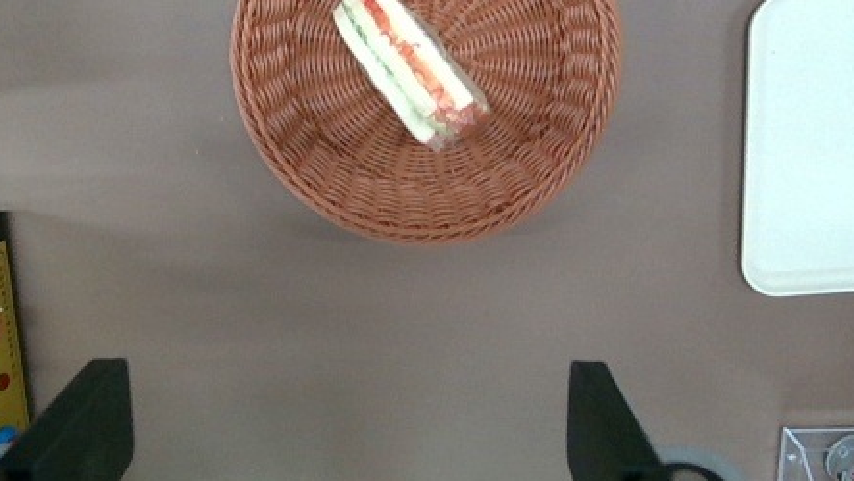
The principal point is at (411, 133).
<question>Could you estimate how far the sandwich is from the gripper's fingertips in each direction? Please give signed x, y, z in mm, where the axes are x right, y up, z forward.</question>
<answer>[9, 103, 354]</answer>
